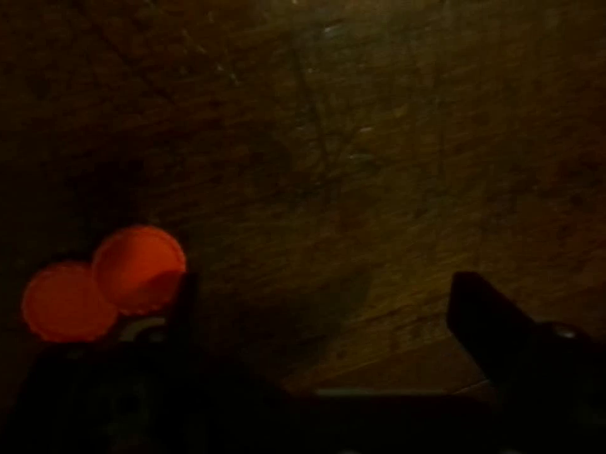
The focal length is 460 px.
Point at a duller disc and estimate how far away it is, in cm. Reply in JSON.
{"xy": [67, 304], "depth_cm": 15.5}
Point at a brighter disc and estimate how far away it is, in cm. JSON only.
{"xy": [137, 268], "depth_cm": 15.2}
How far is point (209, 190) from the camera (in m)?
0.157
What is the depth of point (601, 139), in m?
0.189
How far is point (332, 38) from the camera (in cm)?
14.4
